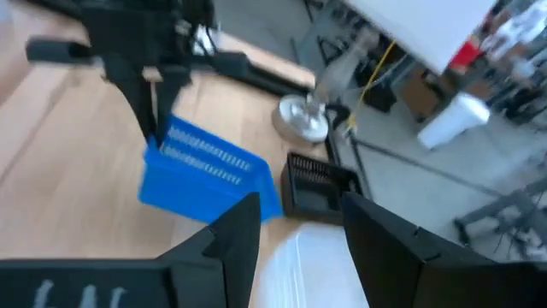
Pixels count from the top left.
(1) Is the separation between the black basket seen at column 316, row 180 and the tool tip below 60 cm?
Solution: yep
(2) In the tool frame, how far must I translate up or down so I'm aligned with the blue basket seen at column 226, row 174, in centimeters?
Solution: down 9.9 cm
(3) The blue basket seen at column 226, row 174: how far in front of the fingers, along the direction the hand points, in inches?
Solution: 9.6 in
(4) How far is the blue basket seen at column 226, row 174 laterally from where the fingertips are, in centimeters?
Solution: left 7.5 cm
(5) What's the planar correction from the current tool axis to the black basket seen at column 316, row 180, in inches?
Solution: right 2.7 in, then down 7.0 in
